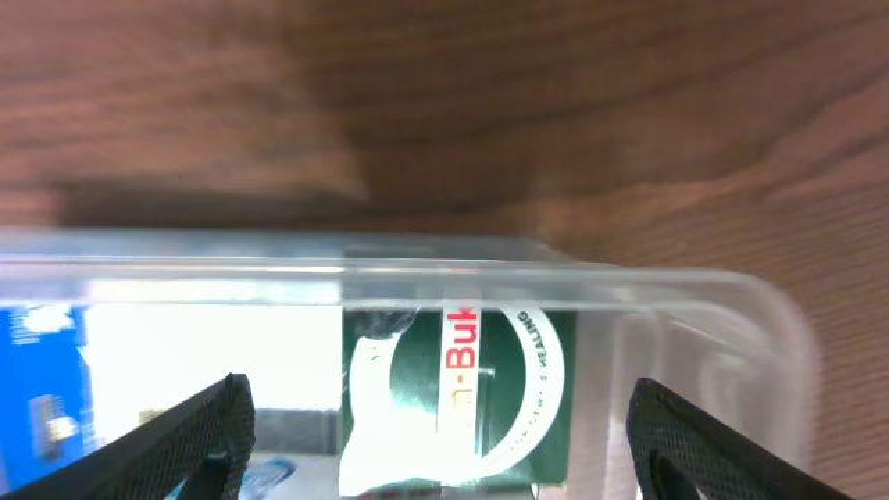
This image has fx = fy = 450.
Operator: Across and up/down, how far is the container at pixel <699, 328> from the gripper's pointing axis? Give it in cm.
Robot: right: 11.0 / down: 3.9
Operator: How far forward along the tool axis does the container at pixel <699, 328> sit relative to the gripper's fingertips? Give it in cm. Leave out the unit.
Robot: 8.8
